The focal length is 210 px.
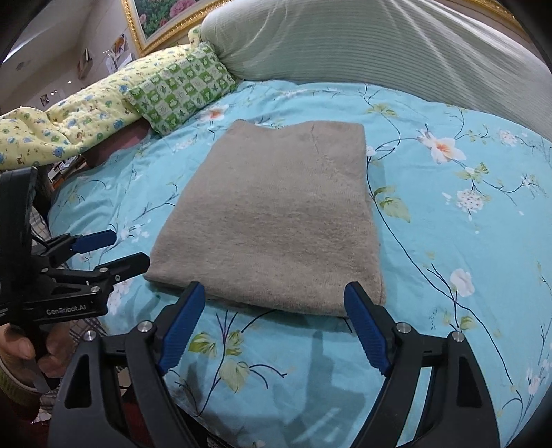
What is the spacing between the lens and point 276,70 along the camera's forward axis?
51.1cm

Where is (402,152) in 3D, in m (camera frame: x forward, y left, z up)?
(0.279, -0.206, 0.122)

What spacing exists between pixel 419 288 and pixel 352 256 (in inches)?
3.25

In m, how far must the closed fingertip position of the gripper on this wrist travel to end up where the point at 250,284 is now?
0.034

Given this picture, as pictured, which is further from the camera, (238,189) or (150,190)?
(150,190)

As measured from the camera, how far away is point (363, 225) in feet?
0.525

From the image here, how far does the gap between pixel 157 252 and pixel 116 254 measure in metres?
0.111

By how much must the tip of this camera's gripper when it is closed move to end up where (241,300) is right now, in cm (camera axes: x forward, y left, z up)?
(3.0, 2.6, -2.0)

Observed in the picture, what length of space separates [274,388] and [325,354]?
0.159 feet

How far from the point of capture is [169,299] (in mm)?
194

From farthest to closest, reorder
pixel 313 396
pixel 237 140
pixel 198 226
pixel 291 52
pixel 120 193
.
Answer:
pixel 291 52 > pixel 120 193 > pixel 237 140 > pixel 198 226 > pixel 313 396

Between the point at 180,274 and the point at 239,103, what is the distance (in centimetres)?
49.4

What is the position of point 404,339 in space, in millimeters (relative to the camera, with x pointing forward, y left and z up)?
(63, -51, -43)

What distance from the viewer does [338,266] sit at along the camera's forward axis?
0.150 metres

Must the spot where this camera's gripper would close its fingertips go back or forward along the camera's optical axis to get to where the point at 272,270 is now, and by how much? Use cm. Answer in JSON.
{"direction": "forward", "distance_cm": 3.0}

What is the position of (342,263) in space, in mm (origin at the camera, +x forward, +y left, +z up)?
(150, -51, -26)

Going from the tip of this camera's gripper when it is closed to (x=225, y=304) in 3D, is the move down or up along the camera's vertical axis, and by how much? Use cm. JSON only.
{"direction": "down", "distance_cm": 3.2}

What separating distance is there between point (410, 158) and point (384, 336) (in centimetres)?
30.4

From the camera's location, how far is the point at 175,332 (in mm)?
73

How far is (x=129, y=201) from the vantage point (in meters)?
0.317

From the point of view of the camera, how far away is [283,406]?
12.2 centimetres

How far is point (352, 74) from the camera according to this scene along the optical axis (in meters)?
0.424

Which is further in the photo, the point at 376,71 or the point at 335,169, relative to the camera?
the point at 376,71

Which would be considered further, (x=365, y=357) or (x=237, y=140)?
(x=237, y=140)

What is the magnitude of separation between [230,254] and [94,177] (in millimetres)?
522

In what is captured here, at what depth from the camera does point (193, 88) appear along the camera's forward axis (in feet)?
1.668

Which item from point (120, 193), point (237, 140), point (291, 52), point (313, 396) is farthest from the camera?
point (291, 52)
